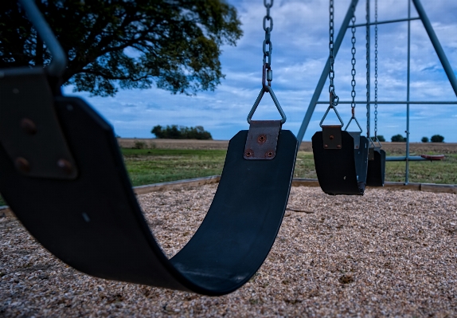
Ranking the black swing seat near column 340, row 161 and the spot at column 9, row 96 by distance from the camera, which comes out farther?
black swing seat near column 340, row 161

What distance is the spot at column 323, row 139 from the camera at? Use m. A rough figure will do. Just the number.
1.9

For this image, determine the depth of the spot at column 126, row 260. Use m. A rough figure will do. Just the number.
1.4

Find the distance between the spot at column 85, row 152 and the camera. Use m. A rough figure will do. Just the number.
1.3

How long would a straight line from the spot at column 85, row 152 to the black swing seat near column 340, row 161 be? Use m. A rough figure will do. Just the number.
0.9

